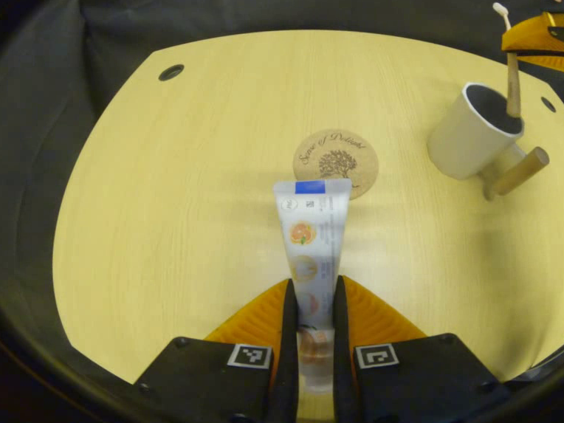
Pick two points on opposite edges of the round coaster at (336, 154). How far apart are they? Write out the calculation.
True span ≈ 11.3 cm
Opposite edges: (298, 146), (376, 174)
Apparent span = √((376 − 298)² + (174 − 146)²) = 83 px
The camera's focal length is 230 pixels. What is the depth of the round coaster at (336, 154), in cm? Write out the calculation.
Distance = focal length × true span / apparent span = 230 × 11.3 / 83 = 31.3 cm
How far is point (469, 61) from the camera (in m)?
0.439
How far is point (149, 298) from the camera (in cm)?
21.2
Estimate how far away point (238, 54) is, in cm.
44.3
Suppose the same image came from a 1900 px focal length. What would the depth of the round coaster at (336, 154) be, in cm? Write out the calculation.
Distance = focal length × true span / apparent span = 1900 × 11.3 / 83 = 258.7 cm
